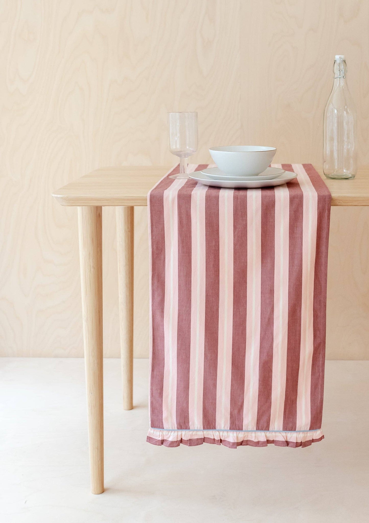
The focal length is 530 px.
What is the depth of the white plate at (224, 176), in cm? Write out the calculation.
Endpoints: (201, 173), (284, 172)
Real size ~ 16.3 cm
Size in pixels = sqrt((284 - 201)**2 + (173 - 172)**2) = 83 px
Depth = focal length * real size / size in pixels = 530 * 16.3 / 83 = 104.1 cm
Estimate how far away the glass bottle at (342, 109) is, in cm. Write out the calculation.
Endpoints: (340, 55), (340, 179)
Real size ~ 27.2 cm
Size in pixels = 179 - 55 = 124 px
Depth = focal length * real size / size in pixels = 530 * 27.2 / 124 = 116.3 cm
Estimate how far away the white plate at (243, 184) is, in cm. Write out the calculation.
Endpoints: (190, 178), (295, 178)
Real size ~ 19.8 cm
Size in pixels = 295 - 190 = 105 px
Depth = focal length * real size / size in pixels = 530 * 19.8 / 105 = 99.9 cm
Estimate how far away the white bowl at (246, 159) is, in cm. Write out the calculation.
Endpoints: (209, 151), (276, 151)
Real size ~ 13.0 cm
Size in pixels = 276 - 209 = 67 px
Depth = focal length * real size / size in pixels = 530 * 13.0 / 67 = 102.8 cm
